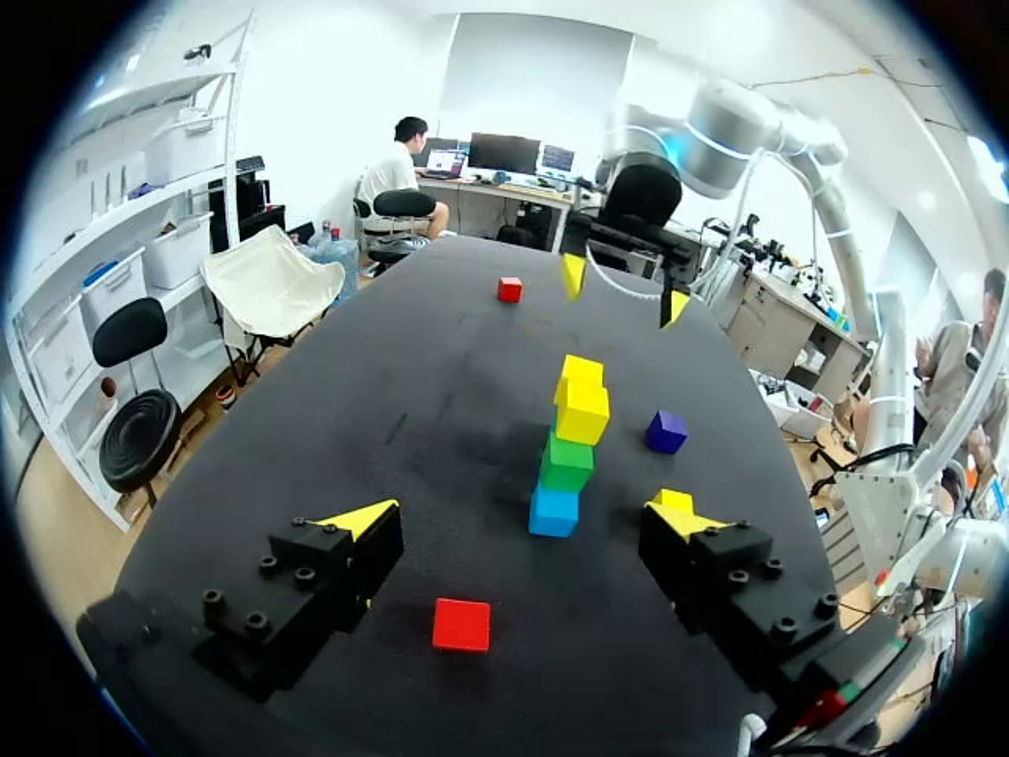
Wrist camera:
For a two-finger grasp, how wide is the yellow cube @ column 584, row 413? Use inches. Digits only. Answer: 1.4
